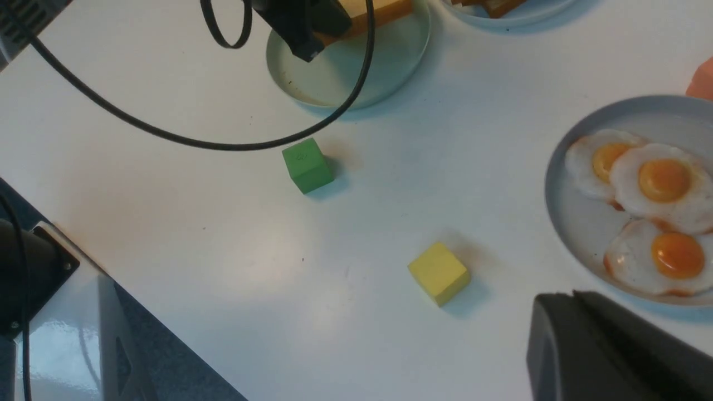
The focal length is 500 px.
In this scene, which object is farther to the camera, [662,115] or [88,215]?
[88,215]

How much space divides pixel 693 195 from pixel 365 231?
0.275 meters

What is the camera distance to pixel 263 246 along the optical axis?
495 mm

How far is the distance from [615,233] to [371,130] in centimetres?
24.9

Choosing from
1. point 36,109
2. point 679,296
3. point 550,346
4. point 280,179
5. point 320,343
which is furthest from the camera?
point 36,109

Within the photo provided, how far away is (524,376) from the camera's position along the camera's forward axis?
1.281ft

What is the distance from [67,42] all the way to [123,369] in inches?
18.30

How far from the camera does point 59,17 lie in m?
0.745

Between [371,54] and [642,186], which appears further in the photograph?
[371,54]

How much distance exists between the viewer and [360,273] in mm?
459

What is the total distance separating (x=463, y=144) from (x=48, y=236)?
0.448 metres

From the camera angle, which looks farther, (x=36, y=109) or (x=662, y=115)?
(x=36, y=109)

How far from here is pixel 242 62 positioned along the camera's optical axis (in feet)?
2.009

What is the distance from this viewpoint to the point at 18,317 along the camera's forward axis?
0.510 metres

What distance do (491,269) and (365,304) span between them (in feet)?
0.373

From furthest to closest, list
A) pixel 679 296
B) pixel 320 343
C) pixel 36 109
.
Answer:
pixel 36 109 → pixel 320 343 → pixel 679 296

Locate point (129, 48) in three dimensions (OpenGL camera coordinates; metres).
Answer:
(-0.315, 0.214, -0.673)

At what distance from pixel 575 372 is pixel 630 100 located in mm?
432

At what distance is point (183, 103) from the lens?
23.84 inches

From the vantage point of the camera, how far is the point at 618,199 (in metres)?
0.422

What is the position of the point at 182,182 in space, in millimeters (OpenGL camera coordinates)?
(-202, 30, -554)

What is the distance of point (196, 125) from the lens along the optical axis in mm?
585

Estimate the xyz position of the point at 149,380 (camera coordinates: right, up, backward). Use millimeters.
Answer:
(-257, -202, -600)
